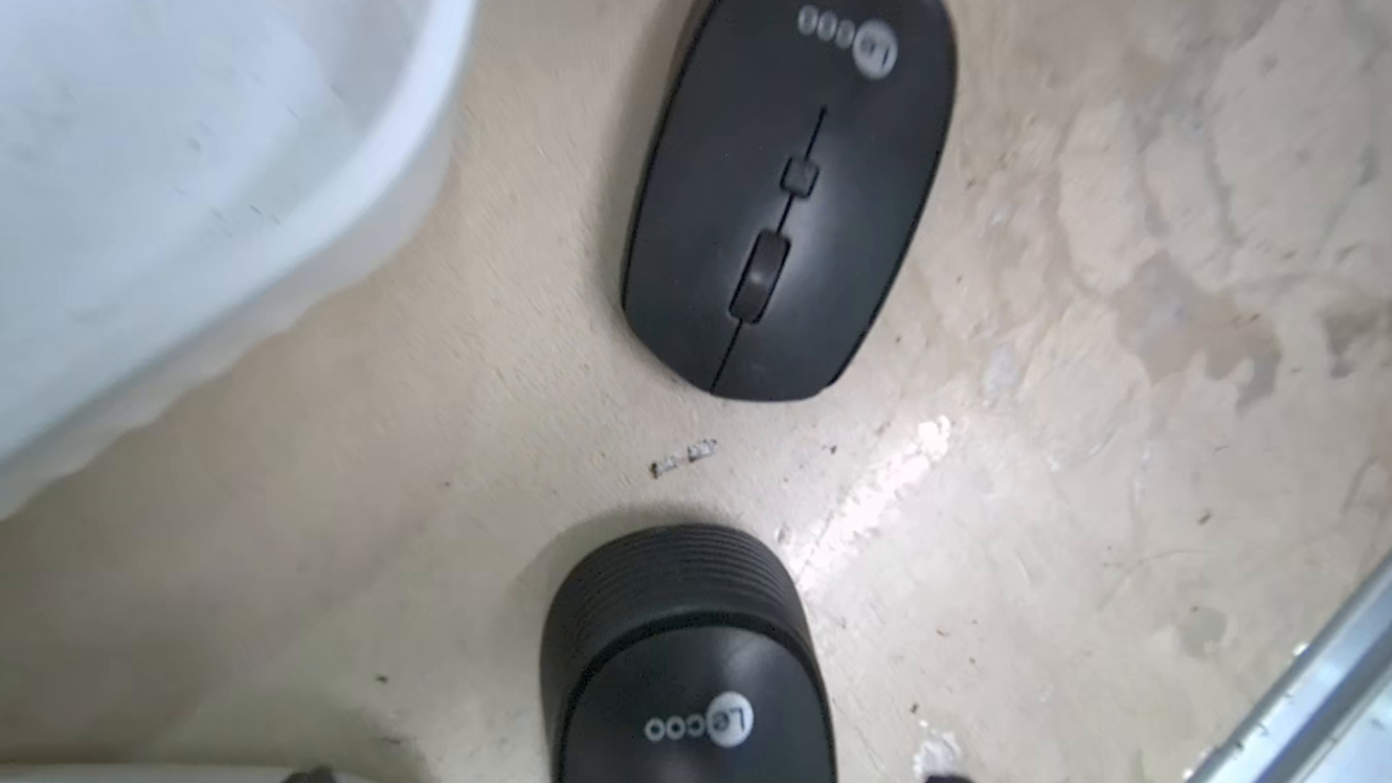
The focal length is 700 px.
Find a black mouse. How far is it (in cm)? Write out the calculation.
Location: (810, 101)
Edges: (660, 122), (922, 205)
Apparent size = √((922 − 660)² + (205 − 122)²) = 275 px
True size ≈ 5.0 cm
Depth = focal length × true size ÷ apparent size = 700 × 5.0 ÷ 275 = 12.7 cm
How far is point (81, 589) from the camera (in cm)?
13.7
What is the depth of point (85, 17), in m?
0.136
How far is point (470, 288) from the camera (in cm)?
14.5
